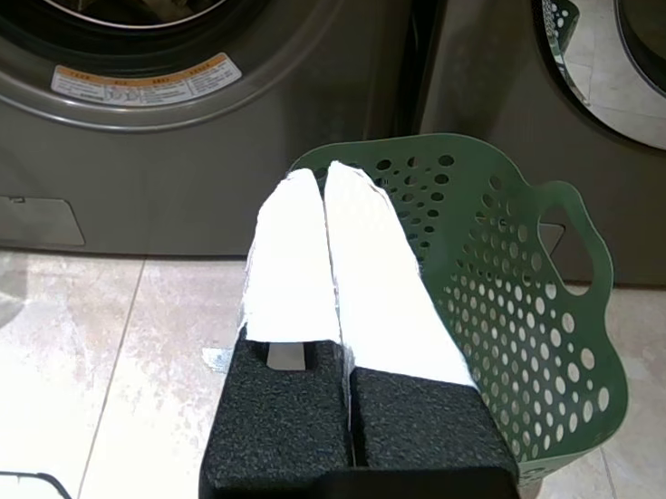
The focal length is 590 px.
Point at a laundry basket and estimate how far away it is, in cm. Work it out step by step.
Location: (526, 328)
Opposite edges: (405, 137), (615, 429)
Size in pixels = √((615 − 405)² + (429 − 137)²) = 360 px
True size ≈ 38.1 cm
Depth = focal length × true size ÷ size in pixels = 590 × 38.1 ÷ 360 = 62.4 cm
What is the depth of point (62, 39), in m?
0.76
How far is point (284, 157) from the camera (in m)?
0.81
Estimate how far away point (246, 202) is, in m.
0.88
